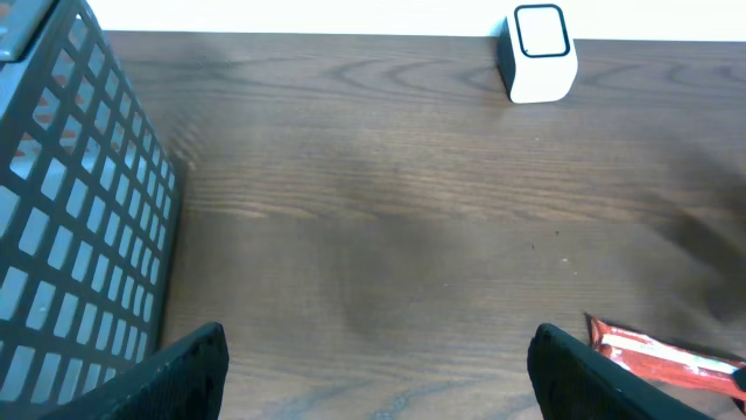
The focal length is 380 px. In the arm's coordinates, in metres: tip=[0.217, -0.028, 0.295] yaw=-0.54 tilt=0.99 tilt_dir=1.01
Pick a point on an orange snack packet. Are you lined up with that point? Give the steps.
Orange snack packet: pixel (682, 366)
Where the gripper would land if lowered straight down: (364, 408)
Error right in the image ≈ 0.310 m
Error up in the image ≈ 0.037 m
Image right, in the arm's axes = (cos(yaw), sin(yaw)) = (cos(-0.54), sin(-0.54)) = (0.858, -0.514)
Image up, in the arm's axes = (-sin(yaw), cos(yaw)) = (0.514, 0.858)
Move = error right × image right + error up × image up = 0.310 × (0.858, -0.514) + 0.037 × (0.514, 0.858) = (0.285, -0.128) m
Target = tip + move = (0.217, -0.028) + (0.285, -0.128) = (0.502, -0.156) m
Distance to move = √(0.285² + (-0.128)²) = 0.312 m
Lined up (within 0.02 m)? 0.312 ≥ 0.02, so no
